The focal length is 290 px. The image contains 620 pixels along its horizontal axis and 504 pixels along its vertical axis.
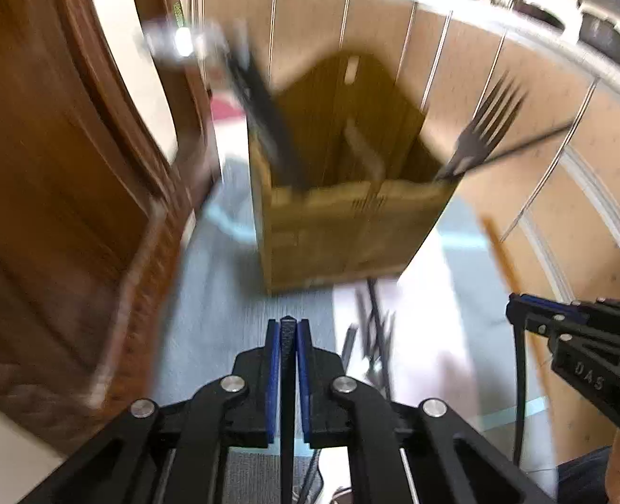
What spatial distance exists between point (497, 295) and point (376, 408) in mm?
271

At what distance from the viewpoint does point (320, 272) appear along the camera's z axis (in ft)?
0.79

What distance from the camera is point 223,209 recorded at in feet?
1.00

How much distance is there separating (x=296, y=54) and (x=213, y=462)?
1702mm

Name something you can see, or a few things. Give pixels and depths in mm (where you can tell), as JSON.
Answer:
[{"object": "wooden utensil holder", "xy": [348, 228], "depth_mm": 201}, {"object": "black fork", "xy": [490, 128]}]

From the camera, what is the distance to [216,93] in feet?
4.81

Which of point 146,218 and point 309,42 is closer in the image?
point 146,218

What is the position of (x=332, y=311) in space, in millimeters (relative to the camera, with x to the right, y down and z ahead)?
(19, 52, 249)

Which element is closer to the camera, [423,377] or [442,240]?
[423,377]

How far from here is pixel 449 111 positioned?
0.96 meters

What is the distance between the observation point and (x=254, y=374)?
0.280 feet

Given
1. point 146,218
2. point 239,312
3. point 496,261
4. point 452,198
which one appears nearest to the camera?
point 146,218

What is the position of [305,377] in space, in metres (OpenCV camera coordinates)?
(-0.001, 0.039, 0.086)

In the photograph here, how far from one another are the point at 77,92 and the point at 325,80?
0.16 metres

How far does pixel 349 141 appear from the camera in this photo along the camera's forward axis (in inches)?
8.35

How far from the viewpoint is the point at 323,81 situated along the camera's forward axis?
0.566 ft

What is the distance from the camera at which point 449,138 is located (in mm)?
990

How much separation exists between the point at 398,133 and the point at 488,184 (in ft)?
2.56
